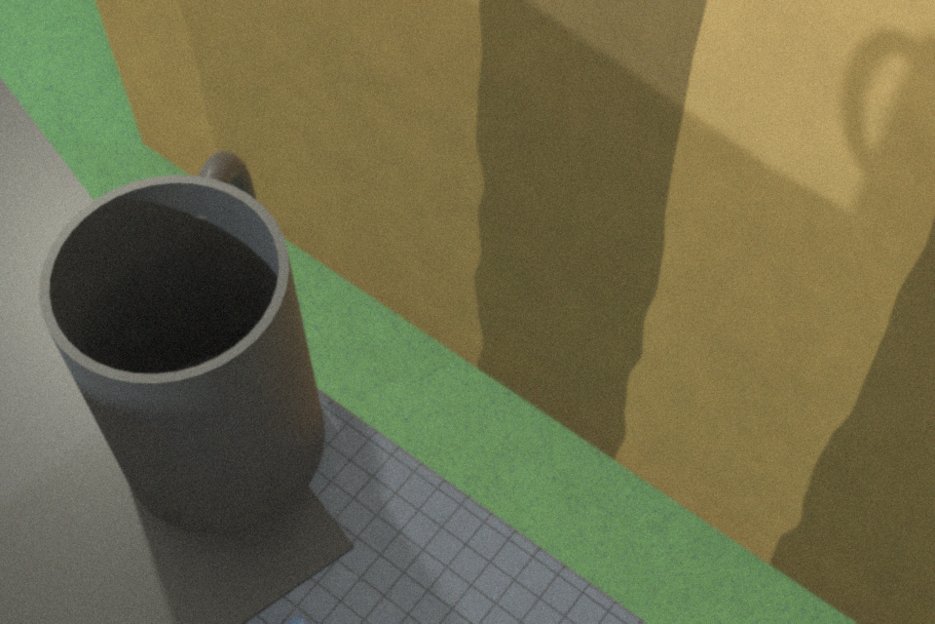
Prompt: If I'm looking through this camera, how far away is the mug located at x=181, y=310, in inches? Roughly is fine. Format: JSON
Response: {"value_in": 19}

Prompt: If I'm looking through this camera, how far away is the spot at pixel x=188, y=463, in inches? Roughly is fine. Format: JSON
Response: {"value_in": 17}

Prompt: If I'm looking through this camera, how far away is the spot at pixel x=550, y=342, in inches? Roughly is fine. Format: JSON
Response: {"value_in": 46}

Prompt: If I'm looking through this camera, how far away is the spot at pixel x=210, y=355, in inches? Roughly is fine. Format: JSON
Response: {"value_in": 20}

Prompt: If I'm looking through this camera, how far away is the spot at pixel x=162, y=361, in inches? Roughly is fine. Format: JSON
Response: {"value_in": 20}

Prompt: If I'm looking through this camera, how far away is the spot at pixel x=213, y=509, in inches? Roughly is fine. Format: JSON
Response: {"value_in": 18}

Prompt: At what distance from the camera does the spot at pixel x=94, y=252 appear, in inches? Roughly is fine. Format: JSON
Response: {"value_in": 17}

